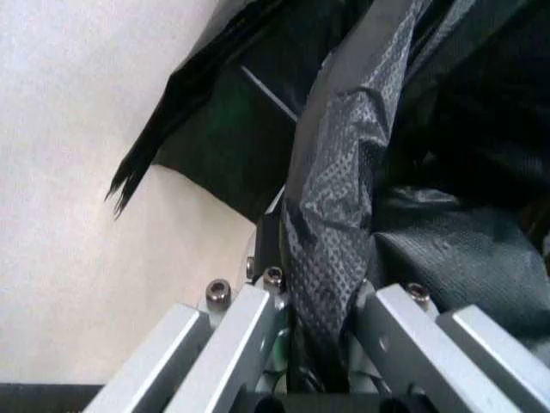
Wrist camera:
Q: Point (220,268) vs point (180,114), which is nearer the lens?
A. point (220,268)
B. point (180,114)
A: B
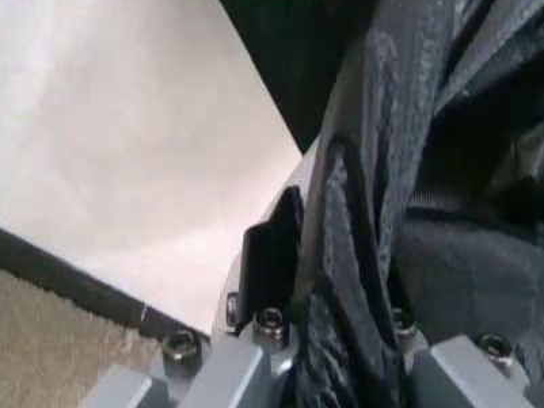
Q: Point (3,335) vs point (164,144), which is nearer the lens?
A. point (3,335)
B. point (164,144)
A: B
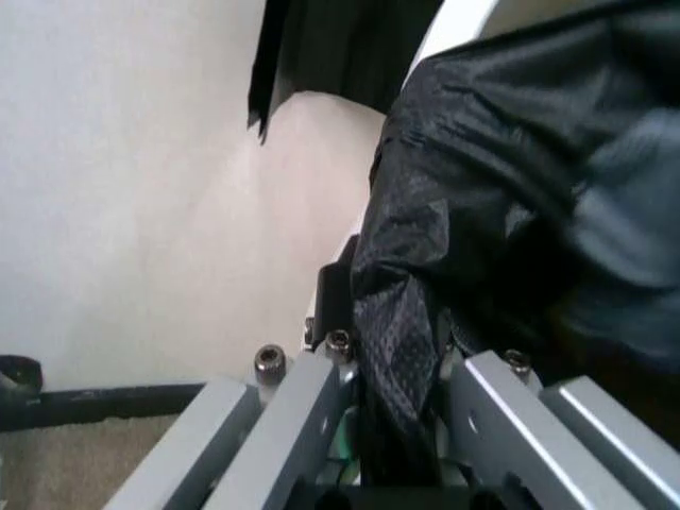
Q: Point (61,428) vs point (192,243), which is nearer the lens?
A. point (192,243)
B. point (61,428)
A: A
